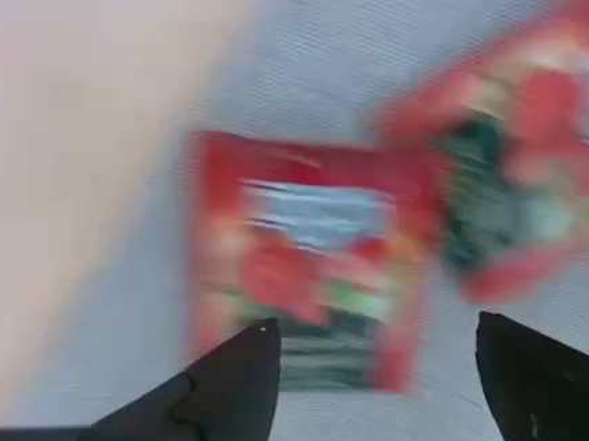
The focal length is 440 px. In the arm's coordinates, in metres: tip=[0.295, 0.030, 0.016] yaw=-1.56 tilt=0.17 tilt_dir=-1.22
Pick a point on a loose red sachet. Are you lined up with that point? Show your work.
Loose red sachet: at (302, 278)
Going straight down, the gripper lands at: (359, 297)
Gap right in the image ≈ -0.016 m
Gap up in the image ≈ 0.007 m
Image right, in the arm's axes = (cos(yaw), sin(yaw)) = (cos(-1.56), sin(-1.56)) = (0.011, -1.000)
Image up, in the arm's axes = (-sin(yaw), cos(yaw)) = (1.000, 0.011)
Move = gap right * image right + gap up * image up = -0.016 * (0.011, -1.000) + 0.007 * (1.000, 0.011) = (0.007, 0.016) m
Target = tip + move = (0.295, 0.030) + (0.007, 0.016) = (0.302, 0.046) m
Length of the move = sqrt(0.007^2 + 0.016^2) = 0.017 m
Lined up (within 0.02 m)? 0.017 < 0.02, so yes
